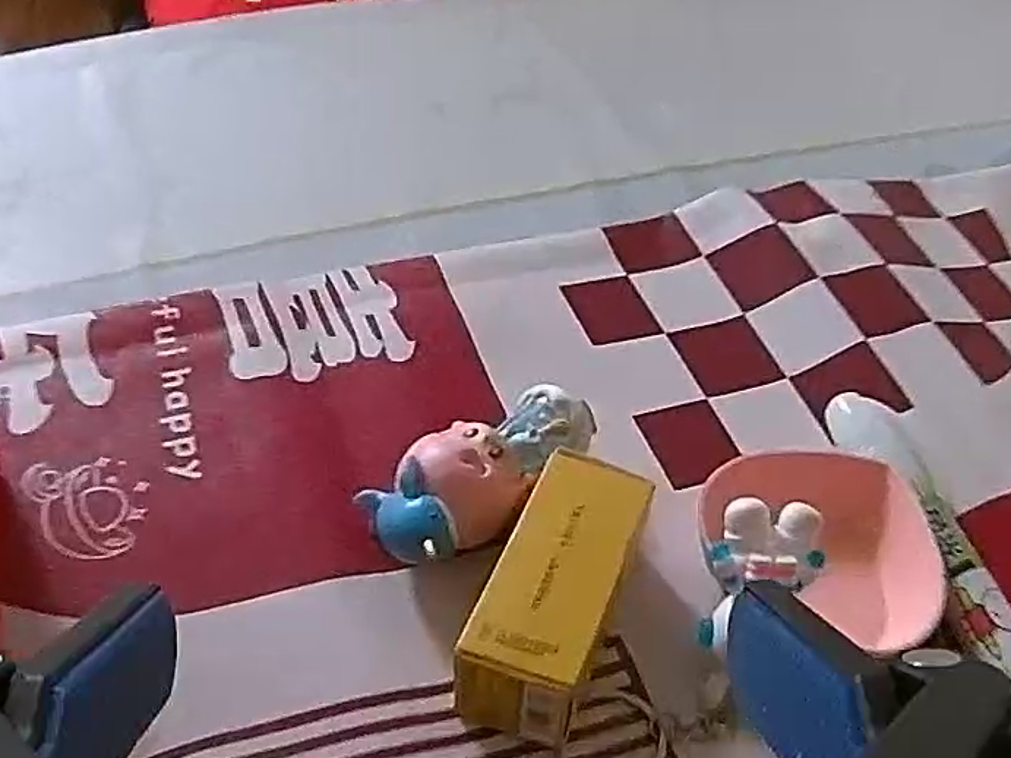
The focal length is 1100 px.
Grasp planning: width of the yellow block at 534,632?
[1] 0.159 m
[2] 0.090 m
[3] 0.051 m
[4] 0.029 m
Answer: [4]
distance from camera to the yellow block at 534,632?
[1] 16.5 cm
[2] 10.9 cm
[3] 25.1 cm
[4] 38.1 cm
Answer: [3]
